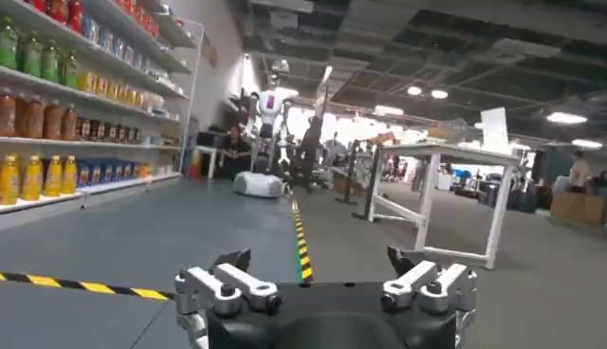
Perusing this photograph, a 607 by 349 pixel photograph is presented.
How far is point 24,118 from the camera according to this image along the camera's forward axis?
1.62 metres
